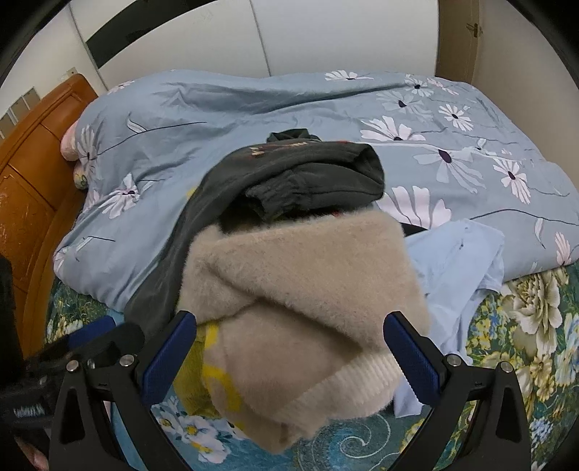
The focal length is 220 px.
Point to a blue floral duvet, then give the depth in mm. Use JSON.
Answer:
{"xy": [362, 109], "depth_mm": 503}

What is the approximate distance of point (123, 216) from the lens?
1.330 ft

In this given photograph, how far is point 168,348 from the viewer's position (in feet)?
0.239

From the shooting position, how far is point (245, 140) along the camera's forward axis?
516 mm

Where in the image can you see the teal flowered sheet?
(507,344)

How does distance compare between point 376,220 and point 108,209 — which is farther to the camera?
point 108,209

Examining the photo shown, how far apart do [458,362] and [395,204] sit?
31.7 cm

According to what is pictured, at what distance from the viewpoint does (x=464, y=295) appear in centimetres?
24.9

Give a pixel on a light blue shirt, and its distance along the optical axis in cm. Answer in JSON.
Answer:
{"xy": [460, 268], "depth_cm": 25.9}

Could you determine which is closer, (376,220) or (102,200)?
(376,220)

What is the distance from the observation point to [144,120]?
466 millimetres

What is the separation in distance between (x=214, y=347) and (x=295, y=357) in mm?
83

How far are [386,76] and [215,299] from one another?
92.5cm

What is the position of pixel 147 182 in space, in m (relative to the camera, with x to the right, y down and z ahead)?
(-0.404, -0.188, 0.526)

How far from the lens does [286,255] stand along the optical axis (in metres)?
0.145

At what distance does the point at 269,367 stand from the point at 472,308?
0.341 meters

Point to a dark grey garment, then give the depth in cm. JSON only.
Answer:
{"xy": [290, 174], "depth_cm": 17.6}

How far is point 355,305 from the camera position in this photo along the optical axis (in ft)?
0.441

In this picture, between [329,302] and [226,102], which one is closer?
[329,302]

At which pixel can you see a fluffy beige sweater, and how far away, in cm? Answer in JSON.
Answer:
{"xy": [290, 290], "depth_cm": 14.2}

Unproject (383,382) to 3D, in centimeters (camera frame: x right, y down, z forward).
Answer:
(9.5, 13.3, 17.9)

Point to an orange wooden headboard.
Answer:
(32, 174)

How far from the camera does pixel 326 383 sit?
0.168 meters
